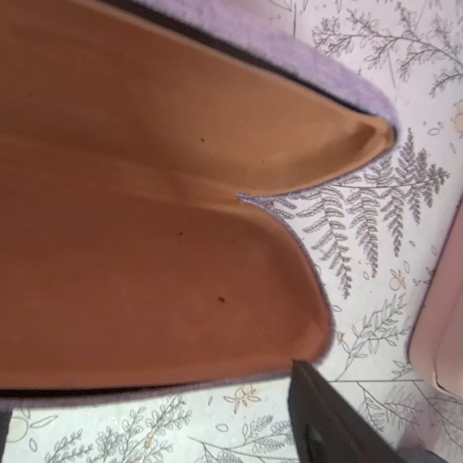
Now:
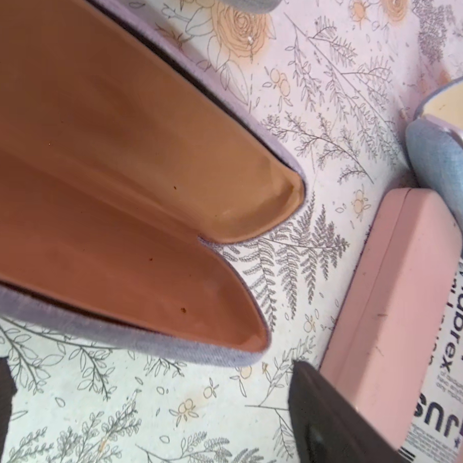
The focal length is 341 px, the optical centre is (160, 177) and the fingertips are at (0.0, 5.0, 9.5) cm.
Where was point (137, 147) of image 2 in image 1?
[138, 103]
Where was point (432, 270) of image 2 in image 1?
out of view
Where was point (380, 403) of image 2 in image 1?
out of view
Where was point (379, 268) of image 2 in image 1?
out of view
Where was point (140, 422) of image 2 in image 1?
[190, 413]
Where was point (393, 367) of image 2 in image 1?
out of view
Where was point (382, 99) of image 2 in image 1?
out of view
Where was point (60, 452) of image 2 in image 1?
[101, 453]
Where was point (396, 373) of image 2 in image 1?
out of view
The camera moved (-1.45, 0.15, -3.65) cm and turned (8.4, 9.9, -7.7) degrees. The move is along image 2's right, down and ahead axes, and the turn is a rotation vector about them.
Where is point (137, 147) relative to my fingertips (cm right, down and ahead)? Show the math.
Match in image 1: (138, 103)
Lens distortion: small
Without the rotation = (138, 103) rotated by (-8.4, -9.9, 7.7) degrees = (86, 147)
Parallax in x = 86 - 137 = -51 px
Pixels from centre = 86 - 160 = -74 px
Depth = (focal length * move right - pixels from centre * move ahead) / parallax = (341 * (-1.45) - (-74) * (-3.65)) / (-51) = (-494.45 - 270.1) / (-51) = -764.55 / (-51) = 15.0 cm
Right of the camera = (x - centre x) * depth / focal length = (137 - 160) * 15.0 / 341 = -1.0 cm
Down from the camera = (y - centre y) * depth / focal length = (147 - 177) * 15.0 / 341 = -1.3 cm
From the fingertips = (right, down, depth) - fingertips = (-1.0, -1.3, 15.0) - (0.0, 5.0, 9.5) = (-1.0, -6.3, 5.5) cm
Between the fingers? no
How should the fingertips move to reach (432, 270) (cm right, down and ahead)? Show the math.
Match in image 1: out of view, so can't triangulate
Depth by eye: about 24.1 cm
Right of the camera: about 19.3 cm
Down from the camera: about 6.1 cm
From the fingertips = (right, down, depth) - fingertips = (19.3, 6.1, 24.1) - (0.0, 5.0, 9.5) = (19.3, 1.1, 14.6) cm
Between the fingers? no
